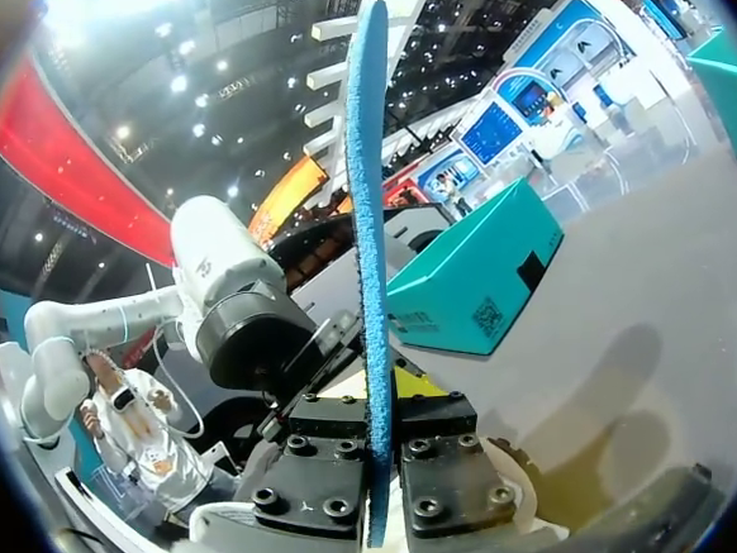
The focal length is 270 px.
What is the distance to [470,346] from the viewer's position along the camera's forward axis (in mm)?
357

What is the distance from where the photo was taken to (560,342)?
231 mm

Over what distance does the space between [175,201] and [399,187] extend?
5831 mm

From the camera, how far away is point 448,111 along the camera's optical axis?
6.991 meters

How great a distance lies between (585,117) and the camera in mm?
3461

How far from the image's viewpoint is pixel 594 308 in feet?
0.711

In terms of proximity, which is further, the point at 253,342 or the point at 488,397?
the point at 488,397

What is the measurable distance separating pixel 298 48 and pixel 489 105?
15.435 feet

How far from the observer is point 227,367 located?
144 millimetres

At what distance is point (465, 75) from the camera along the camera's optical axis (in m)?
6.192

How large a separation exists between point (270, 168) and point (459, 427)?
732.2 cm

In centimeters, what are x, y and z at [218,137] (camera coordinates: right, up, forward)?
(-327.2, 295.6, 456.1)

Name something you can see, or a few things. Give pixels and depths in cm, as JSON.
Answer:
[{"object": "insole", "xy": [370, 233], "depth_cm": 7.2}]

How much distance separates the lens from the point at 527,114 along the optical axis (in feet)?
14.654

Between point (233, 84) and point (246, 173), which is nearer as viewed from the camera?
point (233, 84)

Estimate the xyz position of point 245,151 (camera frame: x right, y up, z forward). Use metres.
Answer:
(-2.915, 2.891, 5.311)

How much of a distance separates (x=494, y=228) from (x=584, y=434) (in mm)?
309
